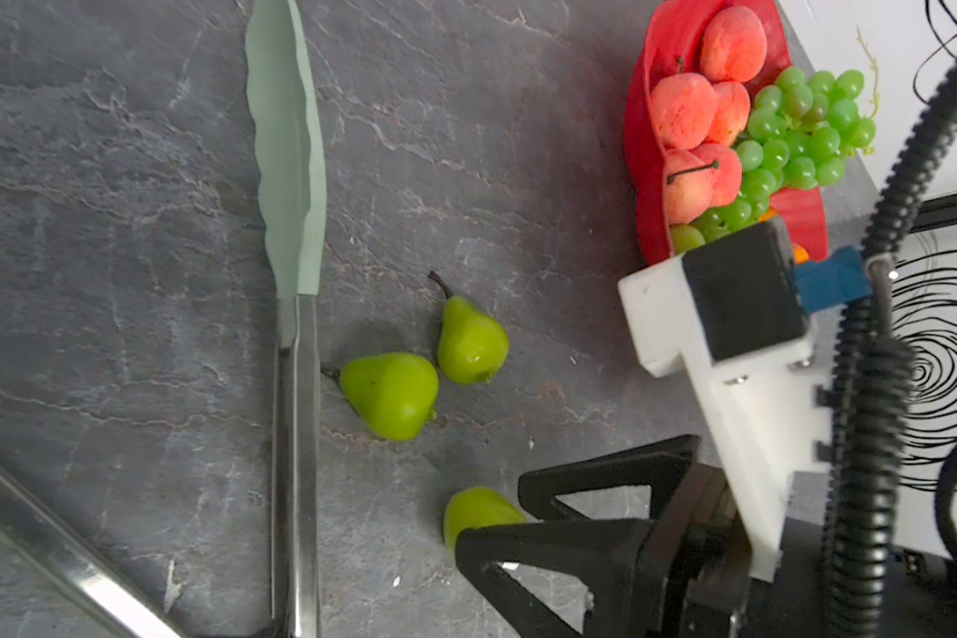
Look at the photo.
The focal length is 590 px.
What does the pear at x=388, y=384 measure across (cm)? 3.2
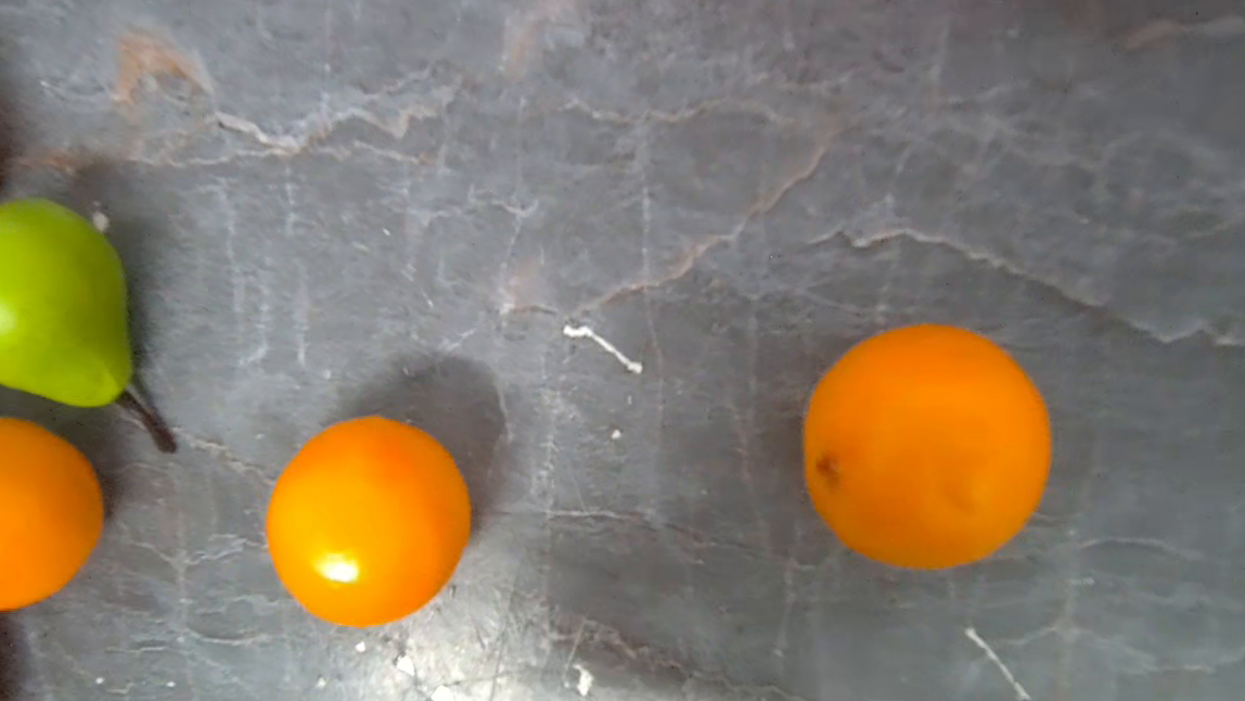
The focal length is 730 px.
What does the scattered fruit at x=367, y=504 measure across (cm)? 3.0
